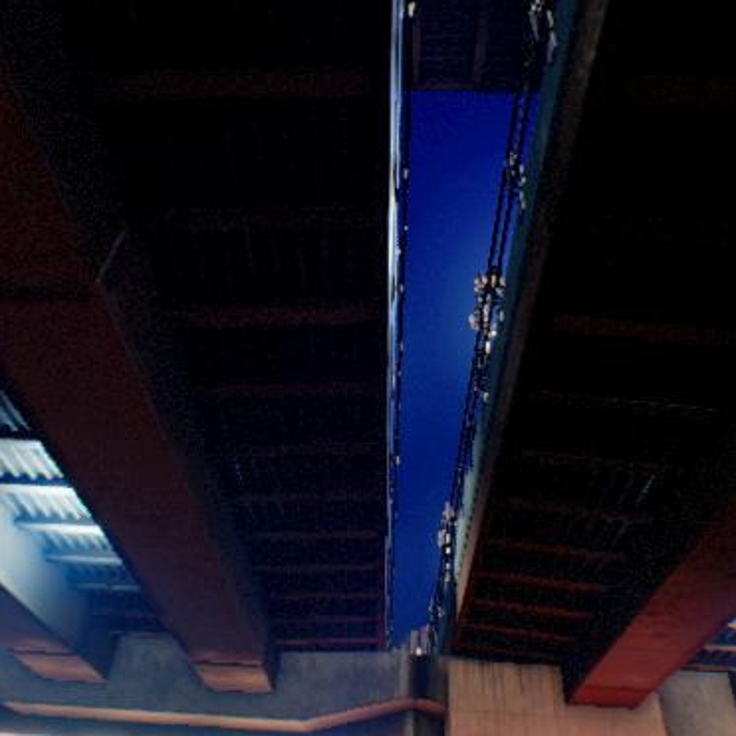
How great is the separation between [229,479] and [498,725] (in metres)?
11.9

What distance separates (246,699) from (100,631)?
16.6 ft

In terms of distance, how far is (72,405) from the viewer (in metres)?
9.54

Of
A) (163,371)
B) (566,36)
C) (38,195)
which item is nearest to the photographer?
(38,195)

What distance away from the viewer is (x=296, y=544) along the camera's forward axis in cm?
1609

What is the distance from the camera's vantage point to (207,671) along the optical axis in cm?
1893

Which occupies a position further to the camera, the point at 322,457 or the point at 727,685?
the point at 727,685

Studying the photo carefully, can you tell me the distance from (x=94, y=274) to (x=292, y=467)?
6700 mm

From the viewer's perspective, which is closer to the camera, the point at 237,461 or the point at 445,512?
the point at 237,461

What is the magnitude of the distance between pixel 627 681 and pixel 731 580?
663 cm

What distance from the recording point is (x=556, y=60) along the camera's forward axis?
28.2 ft

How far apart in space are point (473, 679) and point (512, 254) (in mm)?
14376

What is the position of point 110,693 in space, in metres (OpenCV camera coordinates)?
(-8.18, 10.35, 19.82)

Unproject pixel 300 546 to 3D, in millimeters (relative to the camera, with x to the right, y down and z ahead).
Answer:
(-1744, 4634, 16180)

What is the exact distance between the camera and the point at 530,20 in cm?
986

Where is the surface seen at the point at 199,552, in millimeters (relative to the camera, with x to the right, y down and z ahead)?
(-3465, 3817, 12927)

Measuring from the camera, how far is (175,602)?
1500 centimetres

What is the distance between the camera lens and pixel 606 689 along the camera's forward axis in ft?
58.3

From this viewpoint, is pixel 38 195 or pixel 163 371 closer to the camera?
pixel 38 195

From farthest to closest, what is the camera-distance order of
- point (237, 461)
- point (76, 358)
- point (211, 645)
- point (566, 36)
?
1. point (211, 645)
2. point (237, 461)
3. point (76, 358)
4. point (566, 36)

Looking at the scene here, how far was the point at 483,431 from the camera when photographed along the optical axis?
14401mm

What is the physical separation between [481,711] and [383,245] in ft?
53.0

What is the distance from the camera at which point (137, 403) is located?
9.39 metres
